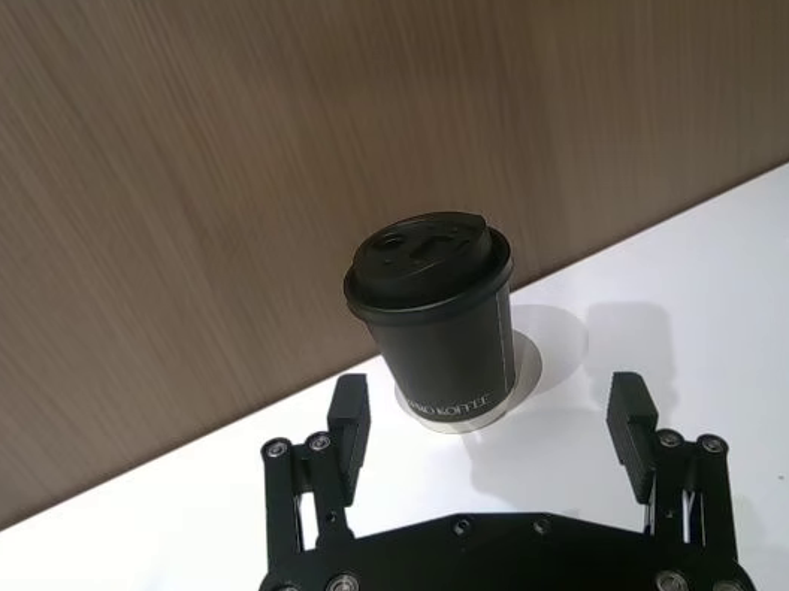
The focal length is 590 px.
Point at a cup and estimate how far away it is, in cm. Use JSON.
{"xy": [435, 305], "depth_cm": 27.3}
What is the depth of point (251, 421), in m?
0.378
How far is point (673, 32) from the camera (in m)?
0.423
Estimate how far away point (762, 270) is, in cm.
40.0
